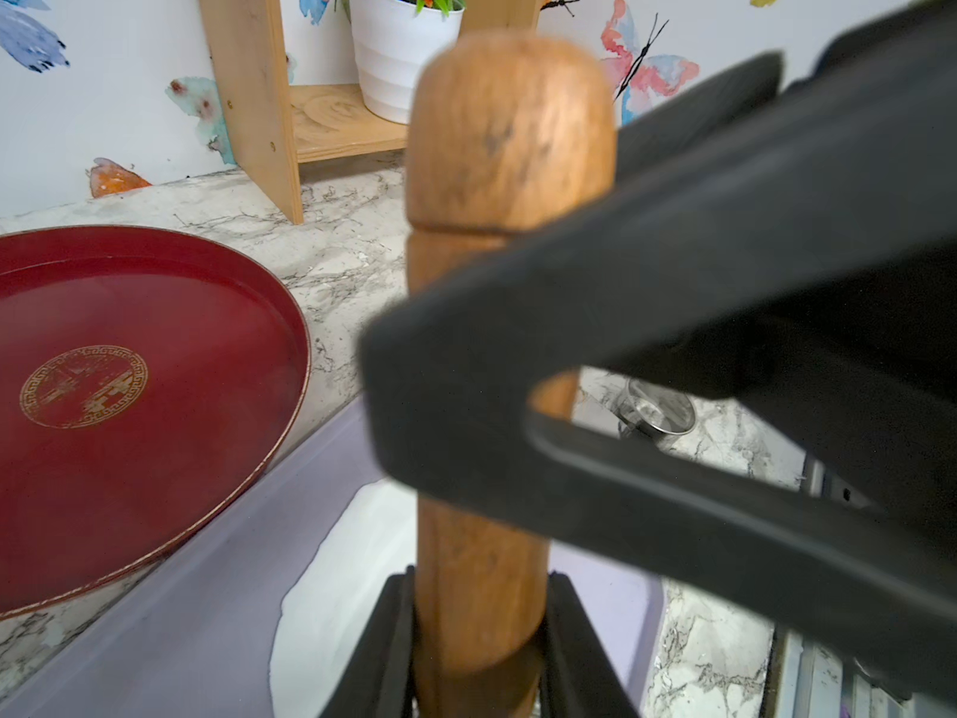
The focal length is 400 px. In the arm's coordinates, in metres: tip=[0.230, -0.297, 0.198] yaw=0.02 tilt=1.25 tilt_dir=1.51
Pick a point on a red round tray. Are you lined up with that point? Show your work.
Red round tray: pixel (103, 355)
Spot straight below the gripper: (396, 700)
Error right in the picture ≈ -0.246 m
Error up in the picture ≈ 0.188 m
Picture right, in the arm's axes = (cos(yaw), sin(yaw)) = (cos(0.02), sin(0.02)) = (1.000, 0.020)
Picture up, in the arm's axes = (-sin(yaw), cos(yaw)) = (-0.020, 1.000)
Move = error right × picture right + error up × picture up = -0.246 × (1.000, 0.020) + 0.188 × (-0.020, 1.000) = (-0.250, 0.183) m
Goal = tip + move = (0.230, -0.297) + (-0.250, 0.183) = (-0.020, -0.114) m
Distance to move = √((-0.250)² + 0.183²) = 0.310 m
Lined up (within 0.02 m)? 0.310 ≥ 0.02, so no
